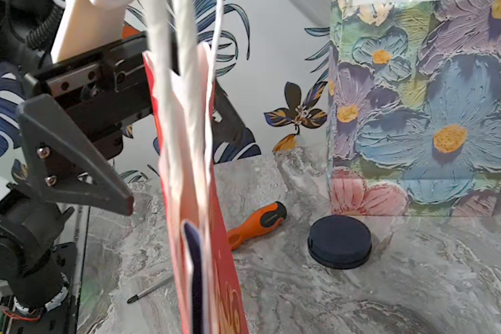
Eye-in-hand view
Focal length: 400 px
Which is at a greater distance from the camera, the dark round lid @ (337, 237) or the bag @ (437, 56)?
dark round lid

Let's figure out how wide the dark round lid @ (337, 237) is. [metres]
0.079

